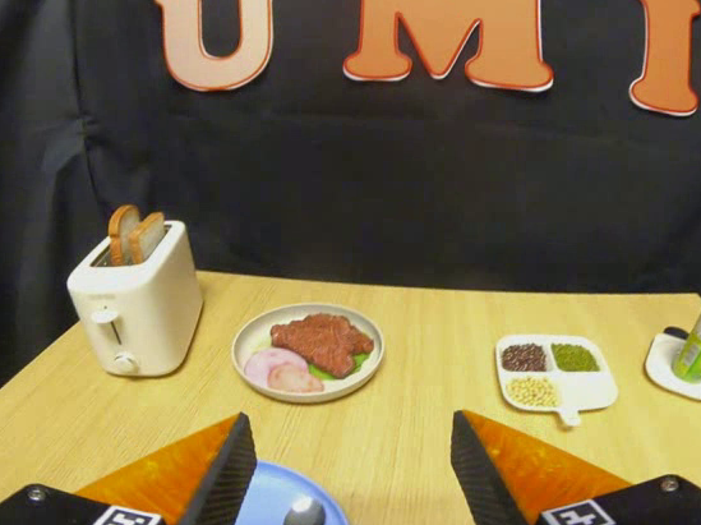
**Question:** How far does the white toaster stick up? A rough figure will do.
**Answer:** 175mm.

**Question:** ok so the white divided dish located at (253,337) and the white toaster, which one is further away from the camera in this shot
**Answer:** The white divided dish.

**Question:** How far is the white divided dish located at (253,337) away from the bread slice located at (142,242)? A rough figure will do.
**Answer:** 221mm.

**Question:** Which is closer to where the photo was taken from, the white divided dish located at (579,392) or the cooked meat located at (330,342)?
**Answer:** The white divided dish.

